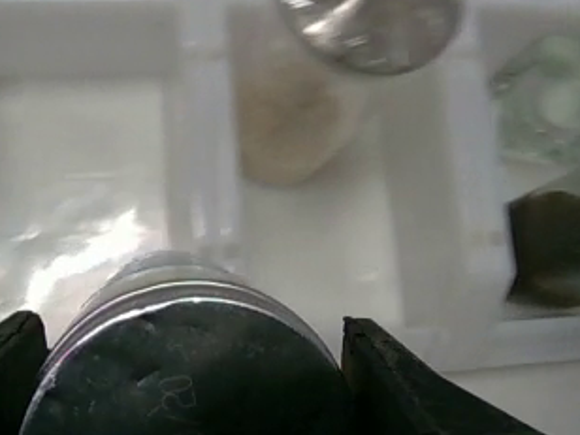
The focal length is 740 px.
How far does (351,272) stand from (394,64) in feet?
0.54

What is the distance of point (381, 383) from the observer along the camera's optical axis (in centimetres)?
11.3

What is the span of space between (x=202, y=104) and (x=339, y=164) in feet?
0.38

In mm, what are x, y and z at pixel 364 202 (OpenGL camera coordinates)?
(40, 8, -413)

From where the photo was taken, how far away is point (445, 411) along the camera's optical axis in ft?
0.31

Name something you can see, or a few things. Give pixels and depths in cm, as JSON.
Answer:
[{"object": "small bottle", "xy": [560, 243], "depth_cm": 39.1}, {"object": "white three-compartment plastic tray", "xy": [57, 17], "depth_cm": 32.8}]

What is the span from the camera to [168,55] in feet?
1.23

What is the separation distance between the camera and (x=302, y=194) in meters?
0.41

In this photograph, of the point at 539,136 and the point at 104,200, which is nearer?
the point at 104,200

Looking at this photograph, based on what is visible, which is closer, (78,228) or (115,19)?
(115,19)

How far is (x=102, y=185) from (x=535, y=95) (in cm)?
23.5

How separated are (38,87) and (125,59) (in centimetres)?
4.9

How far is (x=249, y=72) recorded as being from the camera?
1.096 ft

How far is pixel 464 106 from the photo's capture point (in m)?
0.36

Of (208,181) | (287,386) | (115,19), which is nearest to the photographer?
(287,386)

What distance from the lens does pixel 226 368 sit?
0.11m

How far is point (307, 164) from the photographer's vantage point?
14.92 inches

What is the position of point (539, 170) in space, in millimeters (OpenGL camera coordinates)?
(143, 27, -441)
